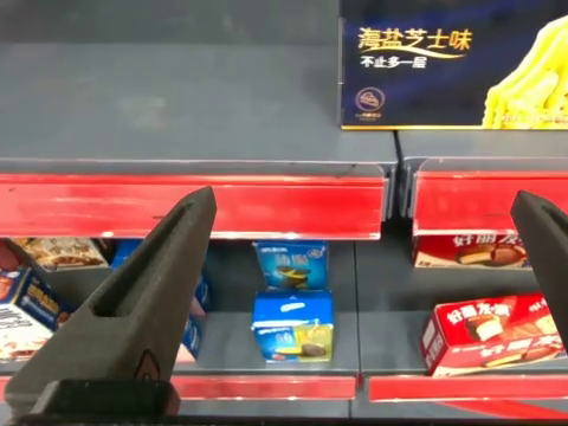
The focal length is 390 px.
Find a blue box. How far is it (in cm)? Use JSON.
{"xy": [291, 321], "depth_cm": 47.4}
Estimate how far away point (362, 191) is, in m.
0.230
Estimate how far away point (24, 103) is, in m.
0.264
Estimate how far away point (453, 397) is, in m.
0.561
